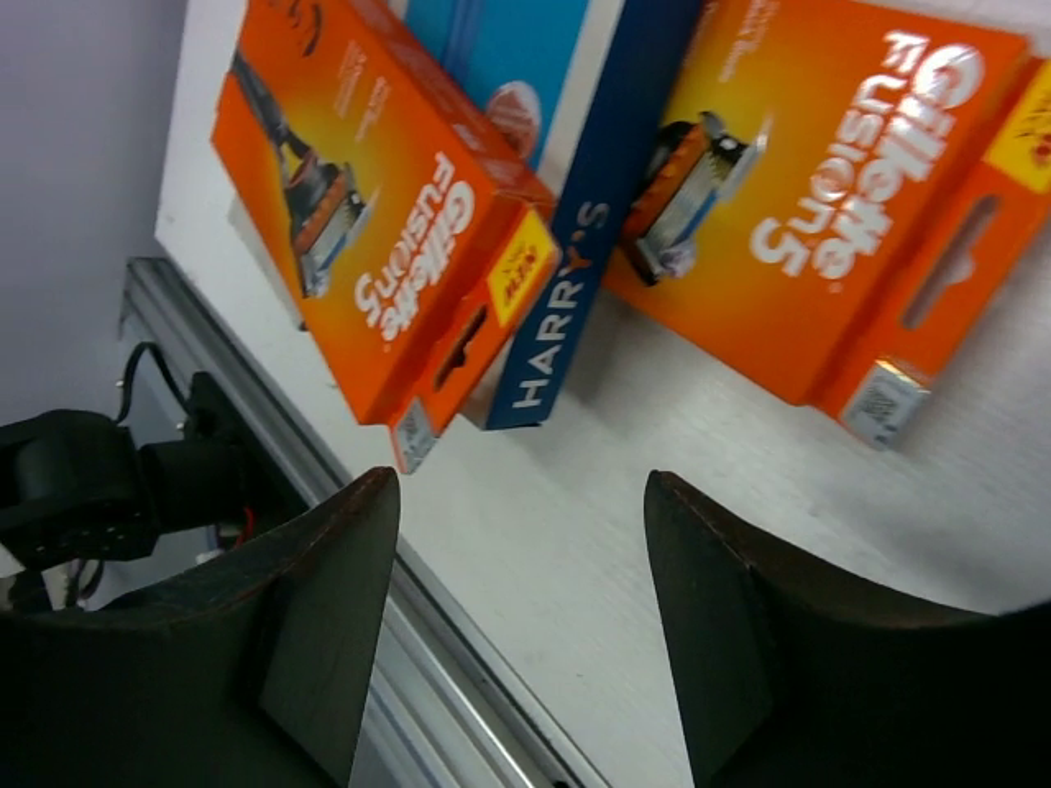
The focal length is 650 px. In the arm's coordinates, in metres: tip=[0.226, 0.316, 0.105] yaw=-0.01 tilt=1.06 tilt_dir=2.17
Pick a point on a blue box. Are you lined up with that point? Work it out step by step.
Blue box: pixel (570, 74)
Where the gripper would land if lowered vertically: (722, 433)
Gap right in the picture ≈ -0.016 m
Gap up in the picture ≈ 0.105 m
Picture right, in the arm's axes = (cos(yaw), sin(yaw)) = (cos(-0.01), sin(-0.01)) = (1.000, -0.010)
Picture up, in the arm's axes = (-sin(yaw), cos(yaw)) = (0.010, 1.000)
Move = gap right × picture right + gap up × picture up = -0.016 × (1.000, -0.010) + 0.105 × (0.010, 1.000) = (-0.015, 0.105) m
New position = tip + move = (0.226, 0.316) + (-0.015, 0.105) = (0.211, 0.421) m
Length of the move = √((-0.015)² + 0.105²) = 0.106 m
Lined up (within 0.02 m)? 0.106 ≥ 0.02, so no
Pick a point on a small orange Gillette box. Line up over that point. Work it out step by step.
Small orange Gillette box: pixel (396, 209)
Where the gripper would land if lowered vertically: (722, 433)
Gap right in the picture ≈ -0.068 m
Gap up in the picture ≈ 0.071 m
Picture right, in the arm's axes = (cos(yaw), sin(yaw)) = (cos(-0.01), sin(-0.01)) = (1.000, -0.010)
Picture up, in the arm's axes = (-sin(yaw), cos(yaw)) = (0.010, 1.000)
Move = gap right × picture right + gap up × picture up = -0.068 × (1.000, -0.010) + 0.071 × (0.010, 1.000) = (-0.067, 0.072) m
New position = tip + move = (0.226, 0.316) + (-0.067, 0.072) = (0.159, 0.388) m
Length of the move = √((-0.067)² + 0.072²) = 0.098 m
Lined up already (within 0.02 m)? 0.098 ≥ 0.02, so no
